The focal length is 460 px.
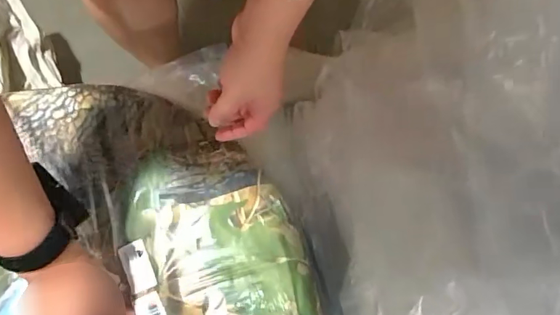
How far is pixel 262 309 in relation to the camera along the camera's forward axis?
0.44m

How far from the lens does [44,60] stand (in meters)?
0.83

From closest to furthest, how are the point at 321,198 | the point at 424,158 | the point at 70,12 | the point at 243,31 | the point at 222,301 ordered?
1. the point at 424,158
2. the point at 243,31
3. the point at 222,301
4. the point at 321,198
5. the point at 70,12

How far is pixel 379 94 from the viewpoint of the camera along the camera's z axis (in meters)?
0.41

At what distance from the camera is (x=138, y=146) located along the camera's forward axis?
1.628ft

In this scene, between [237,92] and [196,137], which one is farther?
[196,137]

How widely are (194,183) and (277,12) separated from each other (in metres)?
0.20

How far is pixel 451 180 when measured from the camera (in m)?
0.31

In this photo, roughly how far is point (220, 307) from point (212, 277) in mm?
30

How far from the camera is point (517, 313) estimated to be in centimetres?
24.7

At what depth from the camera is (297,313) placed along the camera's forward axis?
44.3 centimetres

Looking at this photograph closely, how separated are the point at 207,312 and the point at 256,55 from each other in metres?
0.25

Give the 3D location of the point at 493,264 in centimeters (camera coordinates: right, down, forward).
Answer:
(11.6, 5.9, 26.0)

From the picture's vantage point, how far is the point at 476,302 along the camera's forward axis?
266 mm

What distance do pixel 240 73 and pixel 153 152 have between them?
164 mm

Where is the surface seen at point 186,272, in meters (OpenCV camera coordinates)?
(-0.094, 0.115, 0.452)

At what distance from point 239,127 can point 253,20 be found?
11.8cm

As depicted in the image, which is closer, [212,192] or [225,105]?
[225,105]

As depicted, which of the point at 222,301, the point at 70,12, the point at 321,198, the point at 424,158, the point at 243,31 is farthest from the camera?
the point at 70,12

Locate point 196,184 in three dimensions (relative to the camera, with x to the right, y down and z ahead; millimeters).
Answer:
(-90, 28, 483)

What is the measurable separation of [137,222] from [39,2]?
2.581ft

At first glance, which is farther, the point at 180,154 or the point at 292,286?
the point at 180,154

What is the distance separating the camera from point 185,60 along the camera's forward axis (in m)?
0.62
